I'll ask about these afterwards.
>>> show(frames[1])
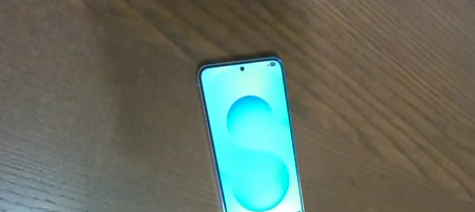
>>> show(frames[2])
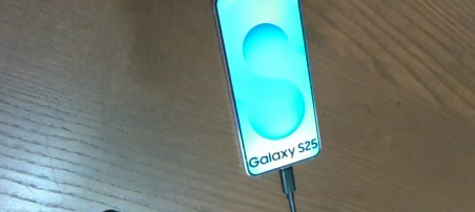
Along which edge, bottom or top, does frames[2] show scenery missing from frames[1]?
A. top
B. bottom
B
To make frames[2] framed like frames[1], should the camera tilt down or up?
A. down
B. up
B
